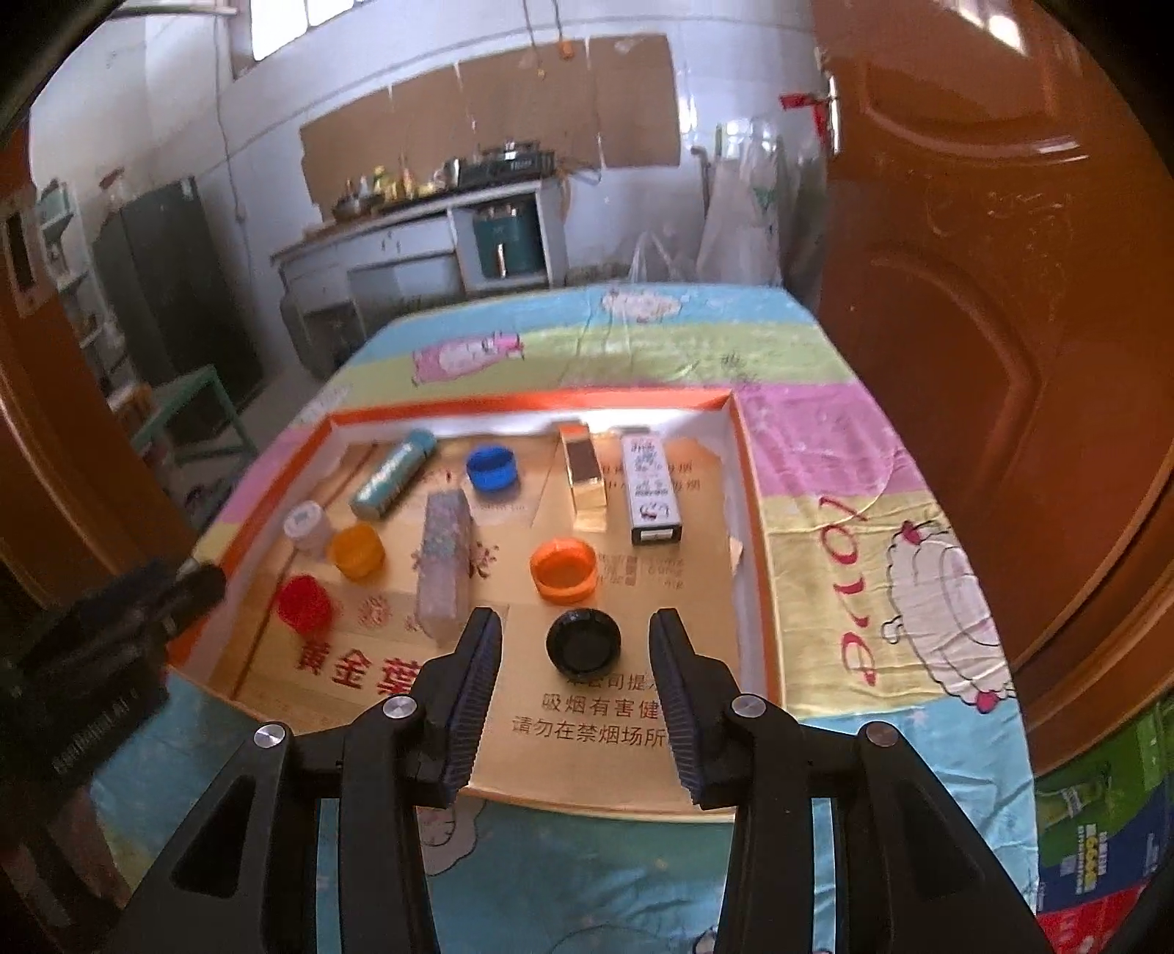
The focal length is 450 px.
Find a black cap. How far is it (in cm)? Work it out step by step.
Position in the image: (585, 637)
Edge pixels: (547, 645), (620, 645)
Size in pixels = 620 - 547 = 73 px
Physical size: about 2.9 cm
Distance from the camera = focal length * physical size / size in pixels = 450 * 2.9 / 73 = 17.9 cm
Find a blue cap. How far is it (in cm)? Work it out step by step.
Position in the image: (491, 465)
Edge pixels: (467, 473), (516, 462)
Size in pixels = sqrt((516 - 467)^2 + (473 - 462)^2) = 50 px
Physical size: about 3.0 cm
Distance from the camera = focal length * physical size / size in pixels = 450 * 3.0 / 50 = 27.0 cm
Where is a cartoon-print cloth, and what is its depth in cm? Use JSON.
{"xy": [882, 617], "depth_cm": 17.4}
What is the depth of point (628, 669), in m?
0.18
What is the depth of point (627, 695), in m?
0.17
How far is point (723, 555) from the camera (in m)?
0.21
